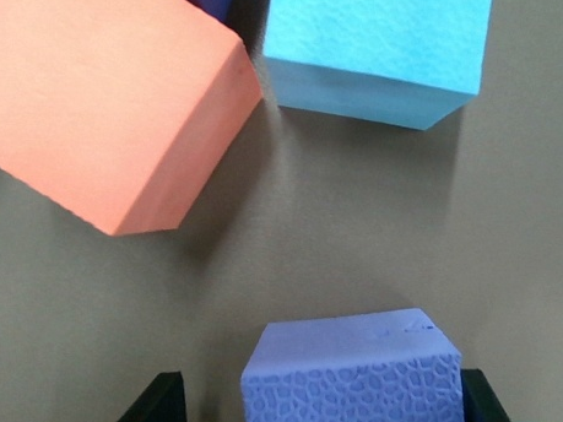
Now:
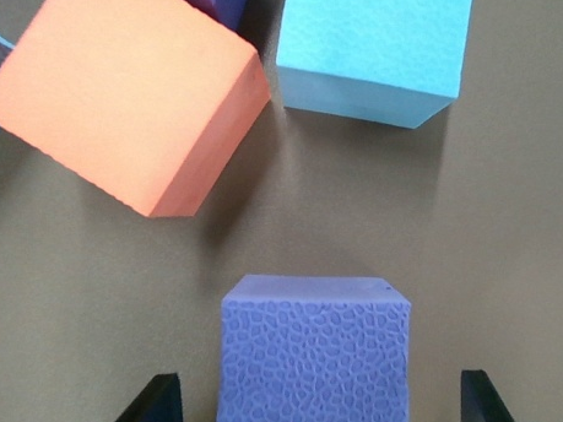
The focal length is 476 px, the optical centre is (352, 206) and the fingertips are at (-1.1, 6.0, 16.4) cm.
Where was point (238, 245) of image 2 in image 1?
[227, 261]
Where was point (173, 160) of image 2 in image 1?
[142, 168]
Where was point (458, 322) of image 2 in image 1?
[475, 345]
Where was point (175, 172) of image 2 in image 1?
[145, 184]
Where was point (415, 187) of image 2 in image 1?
[425, 195]
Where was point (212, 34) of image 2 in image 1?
[188, 20]
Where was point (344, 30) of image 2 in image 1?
[343, 14]
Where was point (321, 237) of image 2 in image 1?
[321, 252]
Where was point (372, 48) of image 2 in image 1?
[377, 36]
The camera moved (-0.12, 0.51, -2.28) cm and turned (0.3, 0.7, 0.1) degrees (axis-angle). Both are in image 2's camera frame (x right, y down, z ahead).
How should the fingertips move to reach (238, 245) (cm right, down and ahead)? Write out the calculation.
Match in image 1: (227, 261)
Lens distortion: small
Without the rotation = (227, 261) rotated by (-0.3, -0.7, -0.1) degrees = (221, 264)
Disparity in y = 264 − 245 = 19 px
Pixels from centre = 264 − 206 = 58 px
Depth = (focal length × move down − pixels from centre × move ahead) / disparity = (476 × 0.51 − 58 × (-2.28)) / 19 = (242.76 − (-132.24)) / 19 = 375 / 19 = 19.7 cm
Right of the camera = (x − centre x) × depth / focal length = (238 − 352) × 19.7 / 476 = -4.7 cm
Down from the camera = (y − centre y) × depth / focal length = (245 − 206) × 19.7 / 476 = 1.6 cm
From the fingertips = (right, down, depth) − fingertips = (-4.7, 1.6, 19.7) − (-1.1, 6.0, 16.4) = (-3.6, -4.4, 3.3) cm
Would closing now pinch that exact spot? no
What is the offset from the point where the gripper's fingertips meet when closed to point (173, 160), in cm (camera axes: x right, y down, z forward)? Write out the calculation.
Match in image 1: (142, 168)
Lens distortion: small
Without the rotation = (142, 168) rotated by (-0.3, -0.7, -0.1) degrees = (135, 171)
Disparity in x = 135 − 173 = -38 px
Pixels from centre = 135 − 352 = -217 px
Depth = (focal length × move right − pixels from centre × move ahead) / disparity = (476 × (-0.12) − (-217) × (-2.28)) / (-38) = (-57.12 − 494.76) / (-38) = -551.88 / (-38) = 14.5 cm
Right of the camera = (x − centre x) × depth / focal length = (173 − 352) × 14.5 / 476 = -5.5 cm
Down from the camera = (y − centre y) × depth / focal length = (160 − 206) × 14.5 / 476 = -1.4 cm
From the fingertips = (right, down, depth) − fingertips = (-5.5, -1.4, 14.5) − (-1.1, 6.0, 16.4) = (-4.4, -7.4, -1.9) cm
Would closing now pinch that exact spot? no
